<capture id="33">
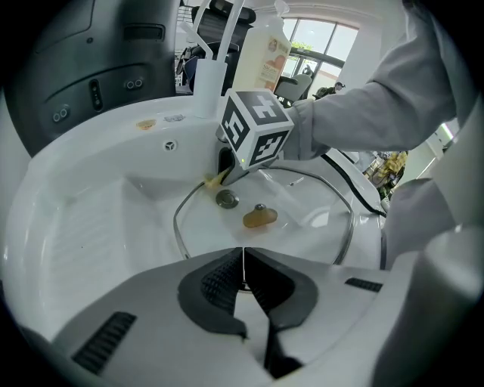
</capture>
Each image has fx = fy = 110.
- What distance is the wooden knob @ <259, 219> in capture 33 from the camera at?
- 21.6 centimetres.
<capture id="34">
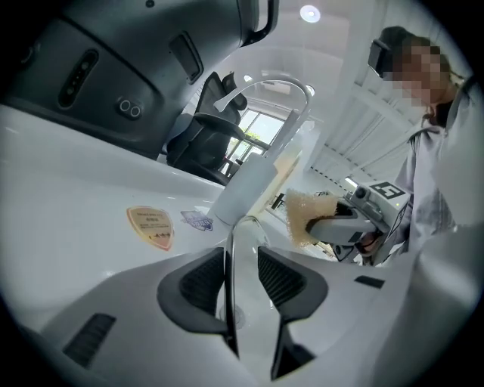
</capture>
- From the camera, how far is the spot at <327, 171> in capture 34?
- 358.3 centimetres.
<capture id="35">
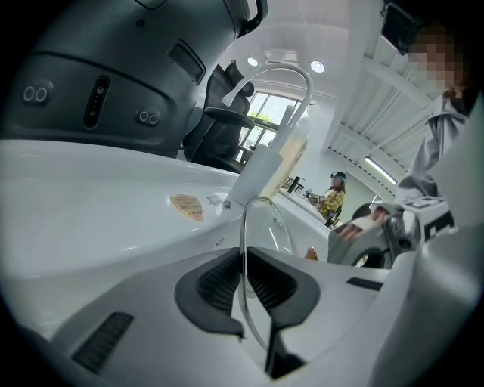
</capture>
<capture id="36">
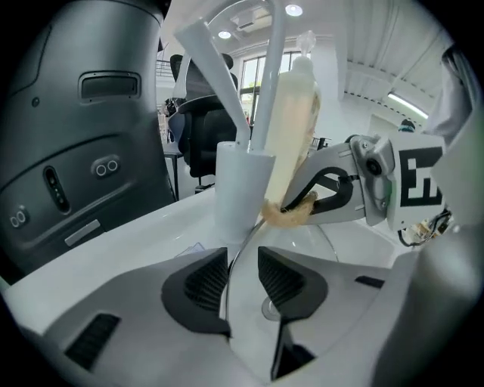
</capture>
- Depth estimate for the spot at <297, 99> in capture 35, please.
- 425.3 centimetres.
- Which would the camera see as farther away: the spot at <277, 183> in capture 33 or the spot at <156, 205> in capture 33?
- The spot at <277, 183> in capture 33.
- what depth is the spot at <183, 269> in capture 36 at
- 6.1 centimetres.
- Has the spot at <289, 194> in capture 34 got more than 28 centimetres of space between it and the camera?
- No.
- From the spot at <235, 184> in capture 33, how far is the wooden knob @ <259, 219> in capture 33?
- 14.7 centimetres.
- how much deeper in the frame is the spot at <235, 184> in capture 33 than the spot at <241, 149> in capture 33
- 19.2 centimetres.
